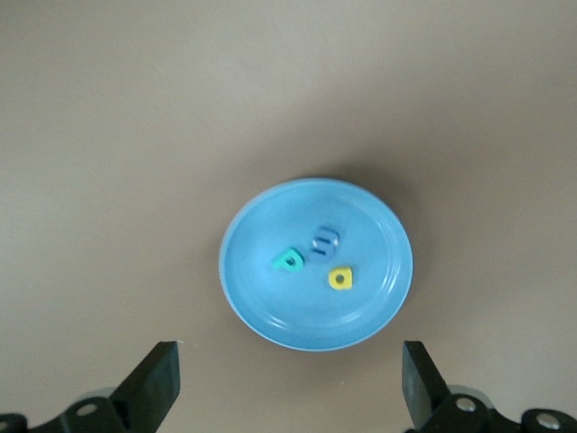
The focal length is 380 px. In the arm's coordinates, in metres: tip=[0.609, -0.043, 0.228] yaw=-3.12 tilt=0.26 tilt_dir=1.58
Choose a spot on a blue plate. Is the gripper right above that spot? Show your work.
Blue plate: pixel (285, 305)
Going straight down, the gripper lands at: (305, 192)
Offset right in the picture ≈ -0.026 m
Offset up in the picture ≈ -0.130 m
Picture right, in the arm's axes = (cos(yaw), sin(yaw)) = (cos(-3.12), sin(-3.12)) = (-1.000, -0.022)
Picture up, in the arm's axes = (-sin(yaw), cos(yaw)) = (0.022, -1.000)
Move = offset right × picture right + offset up × picture up = -0.026 × (-1.000, -0.022) + (-0.130) × (0.022, -1.000) = (0.023, 0.131) m
New position = tip + move = (0.609, -0.043) + (0.023, 0.131) = (0.632, 0.088) m
Distance to move = √(0.023² + 0.131²) = 0.133 m
Lined up (within 0.02 m)? 0.133 ≥ 0.02, so no
